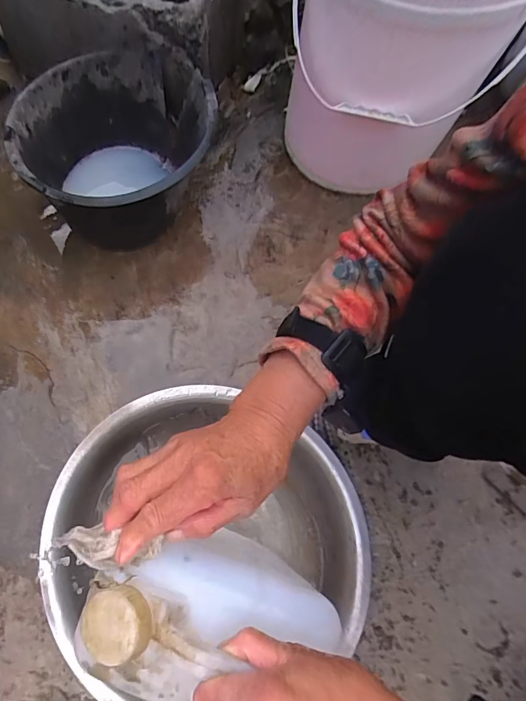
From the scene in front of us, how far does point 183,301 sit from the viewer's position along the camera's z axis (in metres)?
0.701

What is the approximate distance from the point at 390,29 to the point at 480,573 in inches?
25.89

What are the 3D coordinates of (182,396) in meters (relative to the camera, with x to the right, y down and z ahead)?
(-0.106, 0.059, 0.531)

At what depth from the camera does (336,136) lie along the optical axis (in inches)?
27.40

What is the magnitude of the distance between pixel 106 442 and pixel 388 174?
63.5cm

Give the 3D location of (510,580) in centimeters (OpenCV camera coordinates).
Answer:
(28.8, 28.4, 59.7)

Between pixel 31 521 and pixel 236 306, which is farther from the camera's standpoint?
pixel 236 306

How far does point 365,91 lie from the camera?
621mm

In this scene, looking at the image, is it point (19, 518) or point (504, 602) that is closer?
point (19, 518)

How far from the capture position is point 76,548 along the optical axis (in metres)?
0.314

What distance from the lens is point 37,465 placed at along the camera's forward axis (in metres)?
0.559

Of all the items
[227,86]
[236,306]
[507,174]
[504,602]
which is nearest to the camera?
[507,174]

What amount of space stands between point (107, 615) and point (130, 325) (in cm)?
47.4

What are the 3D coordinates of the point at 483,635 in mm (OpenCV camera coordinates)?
(247, 340, 567)

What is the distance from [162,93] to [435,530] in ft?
2.511

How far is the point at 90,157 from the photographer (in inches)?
29.60

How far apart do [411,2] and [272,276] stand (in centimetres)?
36.1

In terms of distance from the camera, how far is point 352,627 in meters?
0.470

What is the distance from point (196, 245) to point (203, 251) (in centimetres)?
1.7

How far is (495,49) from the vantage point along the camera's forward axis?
2.040 feet

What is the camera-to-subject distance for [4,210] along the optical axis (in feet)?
2.378

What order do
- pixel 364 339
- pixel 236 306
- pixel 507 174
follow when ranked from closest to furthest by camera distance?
pixel 507 174 < pixel 364 339 < pixel 236 306

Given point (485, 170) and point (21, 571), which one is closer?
point (485, 170)
